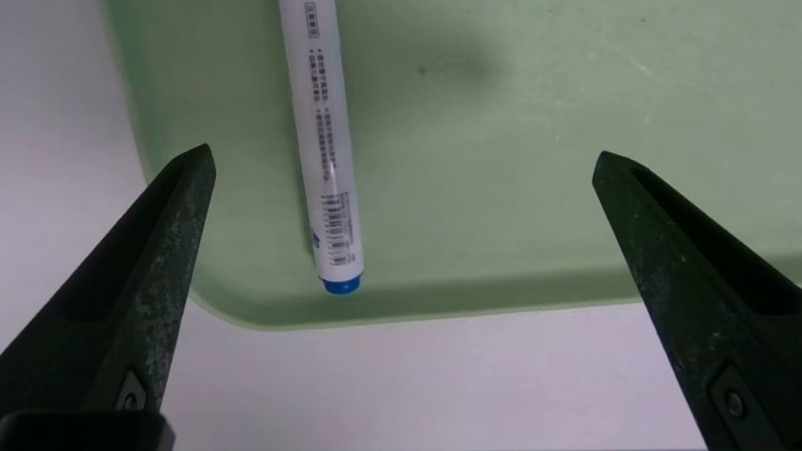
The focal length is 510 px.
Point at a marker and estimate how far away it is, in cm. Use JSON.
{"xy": [320, 108], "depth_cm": 14.8}
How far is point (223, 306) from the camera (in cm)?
18.4
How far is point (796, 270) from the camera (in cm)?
19.2
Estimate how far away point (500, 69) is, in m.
0.160
